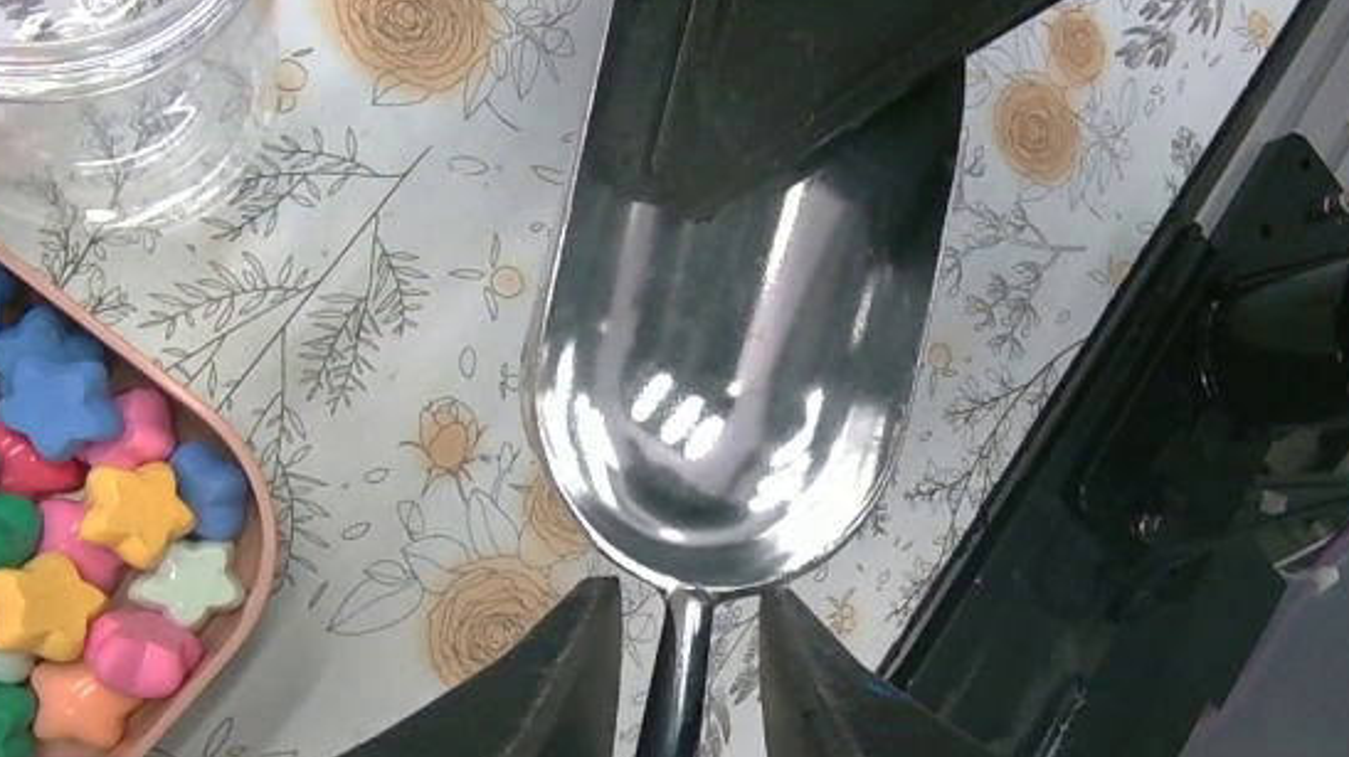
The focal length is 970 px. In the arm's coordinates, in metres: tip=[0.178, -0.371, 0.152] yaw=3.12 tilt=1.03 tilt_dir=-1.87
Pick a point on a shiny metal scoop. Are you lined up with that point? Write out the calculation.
Shiny metal scoop: pixel (723, 363)
Where the gripper would land if lowered vertically: (687, 606)
Gap right in the image ≈ 0.004 m
Gap up in the image ≈ 0.038 m
Image right, in the arm's axes = (cos(yaw), sin(yaw)) = (cos(3.12), sin(3.12)) = (-1.000, 0.022)
Image up, in the arm's axes = (-sin(yaw), cos(yaw)) = (-0.022, -1.000)
Move = gap right · image right + gap up · image up = 0.004 · (-1.000, 0.022) + 0.038 · (-0.022, -1.000) = (-0.005, -0.038) m
Target = tip + move = (0.178, -0.371) + (-0.005, -0.038) = (0.173, -0.409) m
Length of the move = √((-0.005)² + (-0.038)²) = 0.038 m
Lined up (within 0.02 m)? 0.038 ≥ 0.02, so no
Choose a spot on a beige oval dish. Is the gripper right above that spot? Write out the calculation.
Beige oval dish: pixel (159, 716)
Where the gripper would land if lowered vertically: (687, 606)
Gap right in the image ≈ -0.079 m
Gap up in the image ≈ -0.026 m
Image right, in the arm's axes = (cos(yaw), sin(yaw)) = (cos(3.12), sin(3.12)) = (-1.000, 0.022)
Image up, in the arm's axes = (-sin(yaw), cos(yaw)) = (-0.022, -1.000)
Move = gap right · image right + gap up · image up = -0.079 · (-1.000, 0.022) + (-0.026) · (-0.022, -1.000) = (0.080, 0.024) m
Target = tip + move = (0.178, -0.371) + (0.080, 0.024) = (0.258, -0.347) m
Length of the move = √(0.080² + 0.024²) = 0.084 m
Lined up (within 0.02 m)? 0.084 ≥ 0.02, so no
